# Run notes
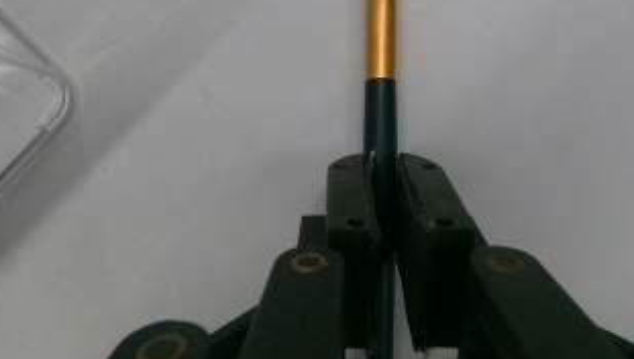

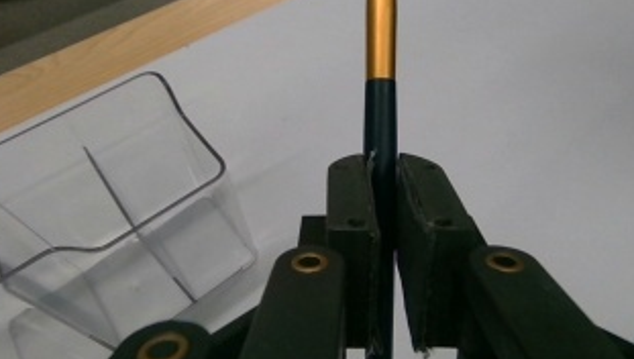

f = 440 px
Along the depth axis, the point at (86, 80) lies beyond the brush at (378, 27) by 28.4 centimeters.
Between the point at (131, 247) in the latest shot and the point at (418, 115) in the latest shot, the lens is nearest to the point at (131, 247) in the latest shot.
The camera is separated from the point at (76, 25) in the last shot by 135.2 centimeters.
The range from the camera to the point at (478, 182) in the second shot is 27.4 centimeters.
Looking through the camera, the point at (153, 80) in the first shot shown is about 11.3 centimeters away.
